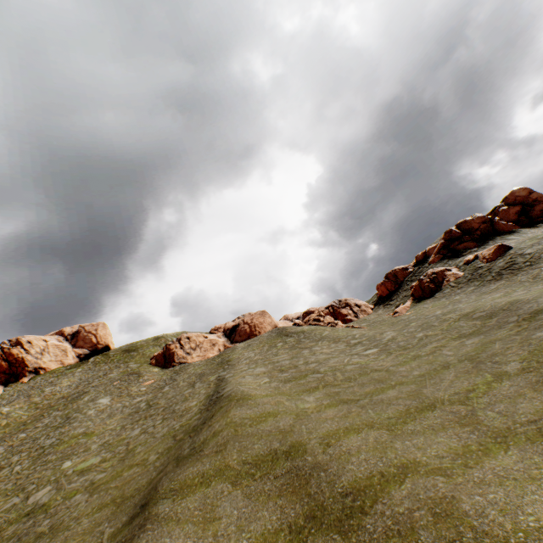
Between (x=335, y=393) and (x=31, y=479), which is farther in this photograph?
(x=31, y=479)

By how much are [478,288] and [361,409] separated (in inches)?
919

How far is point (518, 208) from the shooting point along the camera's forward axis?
140 ft

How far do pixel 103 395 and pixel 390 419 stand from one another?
3843 centimetres

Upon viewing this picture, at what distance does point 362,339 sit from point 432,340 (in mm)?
8499

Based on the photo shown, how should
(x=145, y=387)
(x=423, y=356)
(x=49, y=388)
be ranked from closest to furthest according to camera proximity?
(x=423, y=356) → (x=145, y=387) → (x=49, y=388)

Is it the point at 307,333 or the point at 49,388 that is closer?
the point at 307,333

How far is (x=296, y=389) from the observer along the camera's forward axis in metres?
17.7

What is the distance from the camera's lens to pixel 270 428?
501 inches

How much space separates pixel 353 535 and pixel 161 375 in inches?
1617

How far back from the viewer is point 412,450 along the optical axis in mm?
8555

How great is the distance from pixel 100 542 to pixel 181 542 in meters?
4.64

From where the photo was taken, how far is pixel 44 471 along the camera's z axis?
20.4 metres

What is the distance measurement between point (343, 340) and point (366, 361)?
9083 mm

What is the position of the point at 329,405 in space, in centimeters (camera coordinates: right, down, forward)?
(300, 689, 1399)

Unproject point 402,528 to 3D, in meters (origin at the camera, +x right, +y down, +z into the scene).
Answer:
(2.97, 5.81, 6.15)

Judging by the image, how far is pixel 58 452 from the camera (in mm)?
23047

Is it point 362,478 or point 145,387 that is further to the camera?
point 145,387

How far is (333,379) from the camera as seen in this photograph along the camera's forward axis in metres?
17.8

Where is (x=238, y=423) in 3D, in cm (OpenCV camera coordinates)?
(-166, 772, 1376)

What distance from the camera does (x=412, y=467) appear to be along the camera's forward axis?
7.80m

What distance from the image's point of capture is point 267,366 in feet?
83.9

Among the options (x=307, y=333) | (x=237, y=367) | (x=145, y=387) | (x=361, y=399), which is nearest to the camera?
(x=361, y=399)
